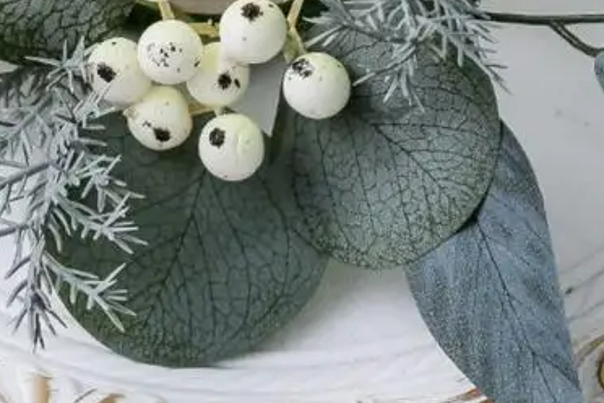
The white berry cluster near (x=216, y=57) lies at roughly sixty-three centimetres from the camera.
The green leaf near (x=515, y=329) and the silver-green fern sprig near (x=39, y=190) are nine centimetres apart.
